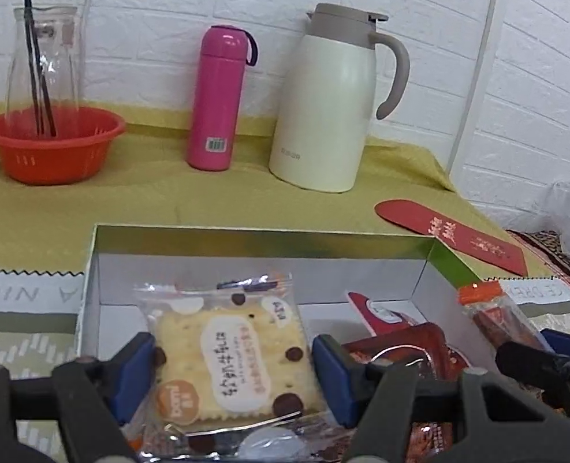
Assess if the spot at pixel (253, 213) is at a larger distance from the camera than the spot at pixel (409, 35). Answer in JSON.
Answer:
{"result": false}
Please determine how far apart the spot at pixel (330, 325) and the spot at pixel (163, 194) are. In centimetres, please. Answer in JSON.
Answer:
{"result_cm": 26.8}
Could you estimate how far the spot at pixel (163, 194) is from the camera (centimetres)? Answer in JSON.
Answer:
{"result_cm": 49.6}
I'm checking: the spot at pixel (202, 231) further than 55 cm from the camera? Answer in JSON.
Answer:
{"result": false}
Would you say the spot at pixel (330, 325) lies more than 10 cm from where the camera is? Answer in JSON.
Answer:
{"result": true}
